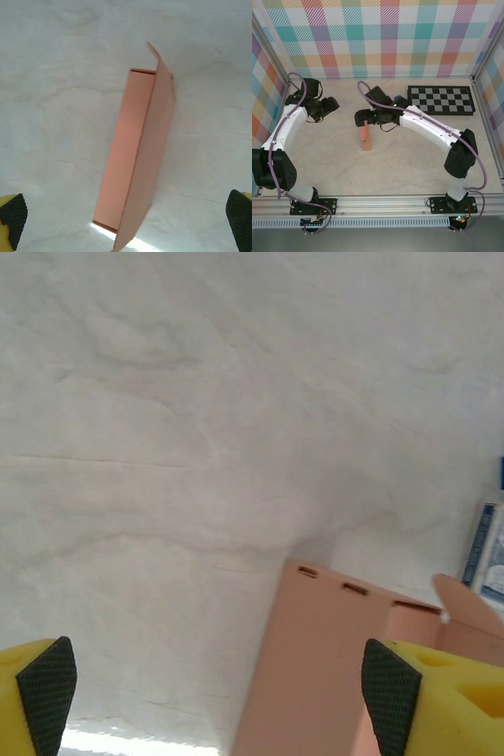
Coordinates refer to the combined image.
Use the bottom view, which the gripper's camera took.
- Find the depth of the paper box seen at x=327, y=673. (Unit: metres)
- 0.242 metres
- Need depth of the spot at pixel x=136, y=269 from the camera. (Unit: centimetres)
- 24.2 centimetres
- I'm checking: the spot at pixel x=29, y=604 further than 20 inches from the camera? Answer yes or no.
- no
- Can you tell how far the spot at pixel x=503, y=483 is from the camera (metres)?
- 0.409 metres
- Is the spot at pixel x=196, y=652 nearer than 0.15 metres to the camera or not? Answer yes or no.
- no
